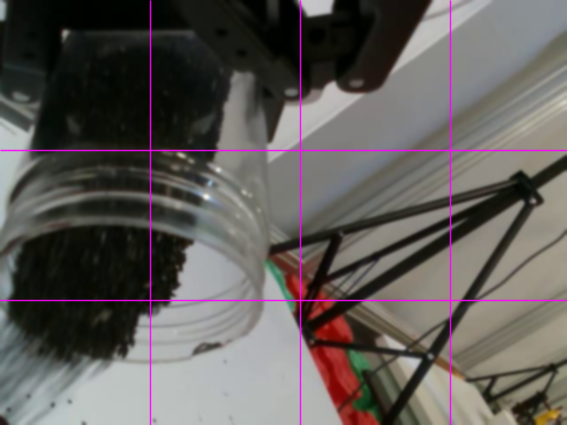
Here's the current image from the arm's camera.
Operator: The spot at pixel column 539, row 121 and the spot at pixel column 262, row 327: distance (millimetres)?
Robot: 703 mm
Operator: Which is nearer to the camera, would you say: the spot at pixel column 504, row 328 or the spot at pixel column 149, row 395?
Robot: the spot at pixel column 149, row 395
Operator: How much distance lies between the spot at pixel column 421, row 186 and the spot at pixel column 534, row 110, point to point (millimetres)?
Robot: 247 mm
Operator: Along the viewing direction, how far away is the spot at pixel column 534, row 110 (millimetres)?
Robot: 1010 mm
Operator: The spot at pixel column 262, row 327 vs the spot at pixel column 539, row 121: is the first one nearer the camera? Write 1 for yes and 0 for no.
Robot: 1
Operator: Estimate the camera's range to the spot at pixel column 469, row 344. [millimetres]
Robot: 2310 mm
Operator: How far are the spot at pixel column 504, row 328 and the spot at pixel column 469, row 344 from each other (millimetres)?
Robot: 157 mm
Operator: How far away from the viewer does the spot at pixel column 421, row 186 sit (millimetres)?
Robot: 1055 mm
